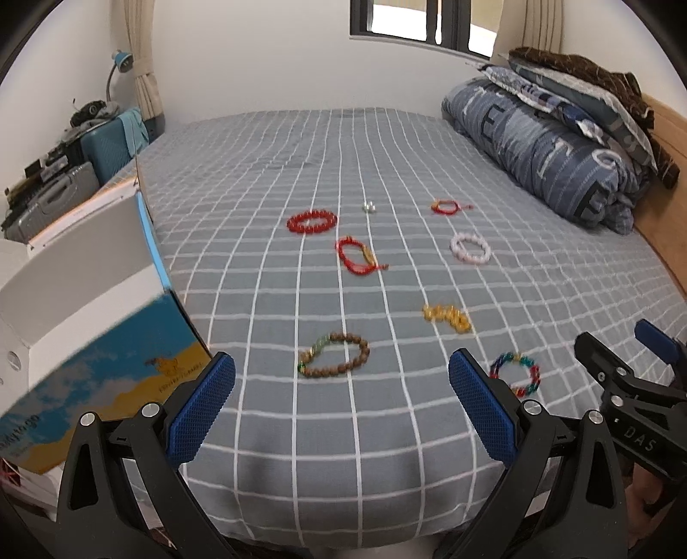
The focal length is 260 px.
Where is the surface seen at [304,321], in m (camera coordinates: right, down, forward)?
(-0.039, 0.041, 0.274)

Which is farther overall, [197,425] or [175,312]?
[175,312]

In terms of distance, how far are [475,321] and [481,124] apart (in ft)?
2.83

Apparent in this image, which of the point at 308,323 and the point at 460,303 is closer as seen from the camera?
the point at 308,323

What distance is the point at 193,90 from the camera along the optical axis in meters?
0.88

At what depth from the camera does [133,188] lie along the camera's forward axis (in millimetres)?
407

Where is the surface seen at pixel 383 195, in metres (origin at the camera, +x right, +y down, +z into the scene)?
(0.084, -0.178, 0.516)

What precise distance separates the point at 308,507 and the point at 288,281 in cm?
24.4

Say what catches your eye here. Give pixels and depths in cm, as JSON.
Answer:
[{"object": "grey checked bed", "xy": [266, 430], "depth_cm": 18.7}]

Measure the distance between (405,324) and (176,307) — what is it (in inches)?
8.64

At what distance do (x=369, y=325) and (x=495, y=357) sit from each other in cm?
14.5

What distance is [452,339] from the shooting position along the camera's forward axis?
0.858 ft

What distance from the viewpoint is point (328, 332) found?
0.873 ft

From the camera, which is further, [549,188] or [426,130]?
[426,130]

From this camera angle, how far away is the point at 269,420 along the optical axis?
193 millimetres

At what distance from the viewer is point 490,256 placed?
0.36 metres

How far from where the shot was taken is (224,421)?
0.19 m

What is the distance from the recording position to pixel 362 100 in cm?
100.5
